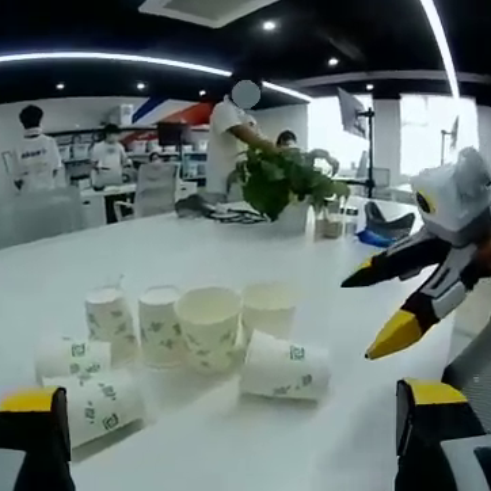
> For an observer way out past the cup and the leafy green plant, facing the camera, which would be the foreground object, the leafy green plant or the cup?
The leafy green plant.
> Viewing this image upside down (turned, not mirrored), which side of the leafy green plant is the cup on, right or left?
Right.
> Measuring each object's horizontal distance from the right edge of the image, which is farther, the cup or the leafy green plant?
The cup.
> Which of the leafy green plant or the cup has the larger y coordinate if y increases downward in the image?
The cup.
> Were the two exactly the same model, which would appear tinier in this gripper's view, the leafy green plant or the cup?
The leafy green plant.
